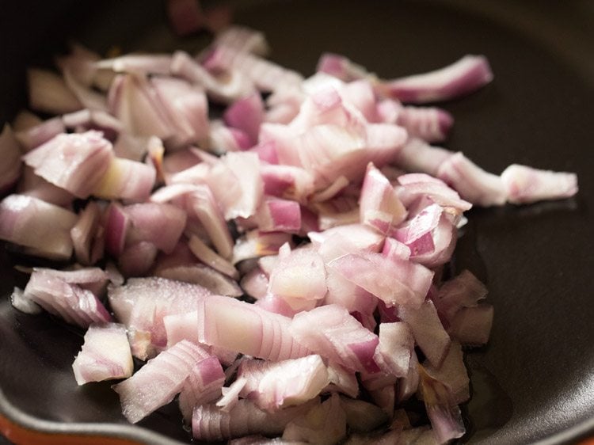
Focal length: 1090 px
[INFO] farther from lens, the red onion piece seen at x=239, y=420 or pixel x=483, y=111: pixel x=483, y=111
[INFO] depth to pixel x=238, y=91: 25 cm
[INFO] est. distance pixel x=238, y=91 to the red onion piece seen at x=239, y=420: 9 cm
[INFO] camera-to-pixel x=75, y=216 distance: 22 cm
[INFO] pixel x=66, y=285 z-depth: 21 cm
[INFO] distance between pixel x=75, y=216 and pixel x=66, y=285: 2 cm
